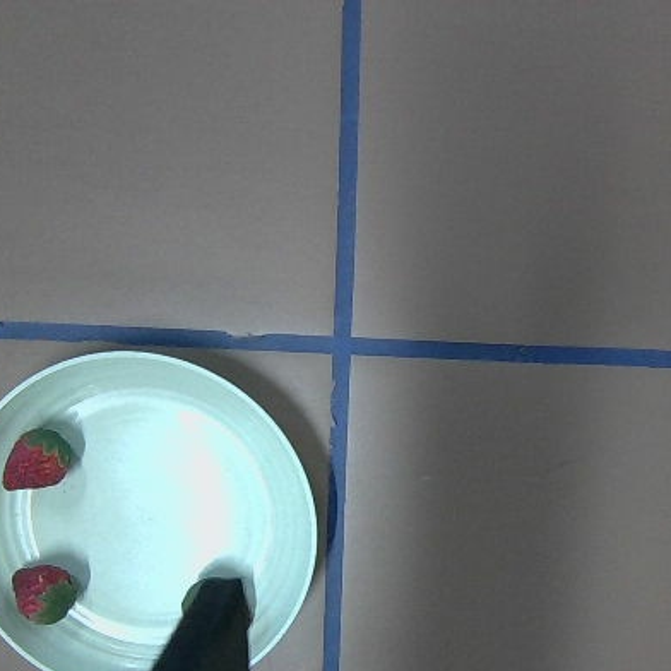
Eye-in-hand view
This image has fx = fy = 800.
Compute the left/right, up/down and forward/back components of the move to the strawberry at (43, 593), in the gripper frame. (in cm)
22.5 cm left / 11.7 cm down / 25.1 cm forward
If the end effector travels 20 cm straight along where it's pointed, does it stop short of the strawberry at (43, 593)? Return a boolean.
true
